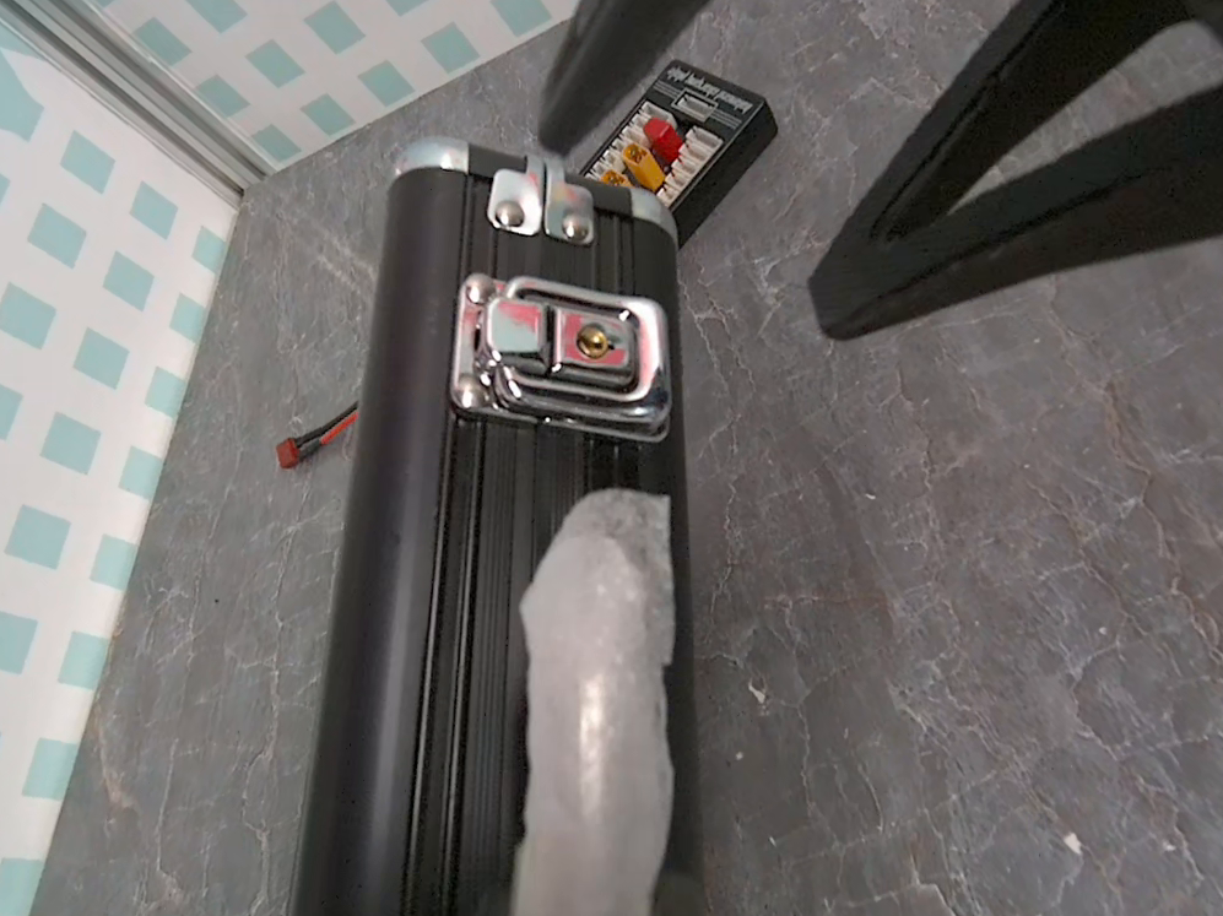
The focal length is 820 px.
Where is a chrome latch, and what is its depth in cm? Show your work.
Location: (556, 350)
Edge pixels: (554, 423), (576, 287)
Apparent span = √((576 - 554)² + (423 - 287)²) = 138 px
True span ≈ 2.3 cm
Distance = focal length × true span / apparent span = 820 × 2.3 / 138 = 13.7 cm
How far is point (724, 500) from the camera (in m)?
0.31
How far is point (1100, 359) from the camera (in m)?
0.26
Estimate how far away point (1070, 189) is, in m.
0.10
